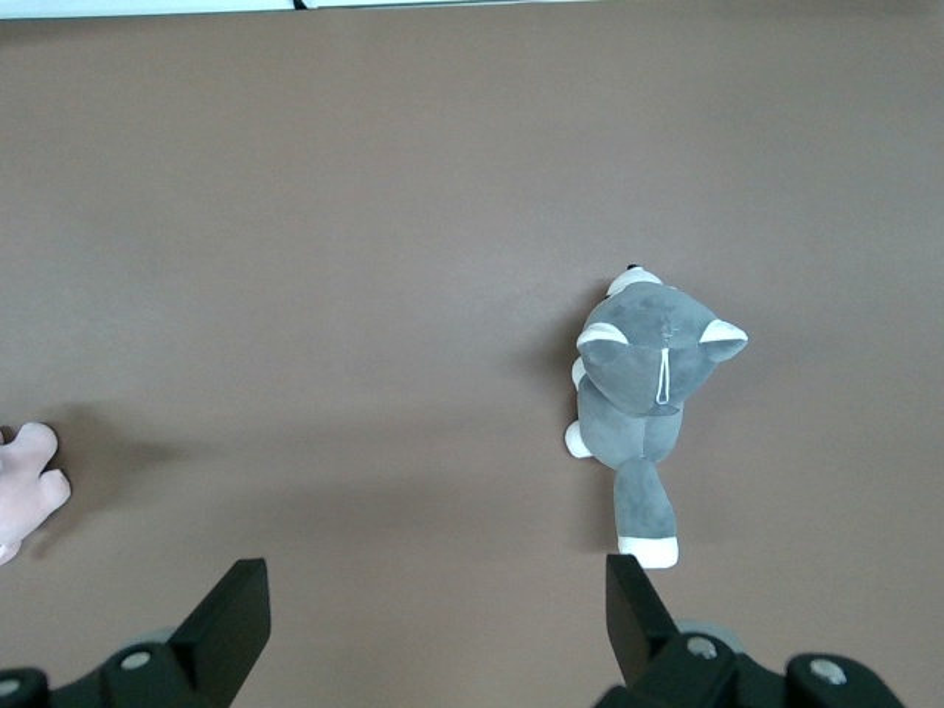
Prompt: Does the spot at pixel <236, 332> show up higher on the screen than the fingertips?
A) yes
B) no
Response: A) yes

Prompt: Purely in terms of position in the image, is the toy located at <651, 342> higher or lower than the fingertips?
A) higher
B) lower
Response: A) higher

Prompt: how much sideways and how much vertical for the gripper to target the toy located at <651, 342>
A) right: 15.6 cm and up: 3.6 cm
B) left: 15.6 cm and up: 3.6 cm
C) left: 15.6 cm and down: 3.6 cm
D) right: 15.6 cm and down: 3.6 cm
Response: A) right: 15.6 cm and up: 3.6 cm

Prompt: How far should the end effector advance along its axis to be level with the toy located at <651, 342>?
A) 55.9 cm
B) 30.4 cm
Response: B) 30.4 cm

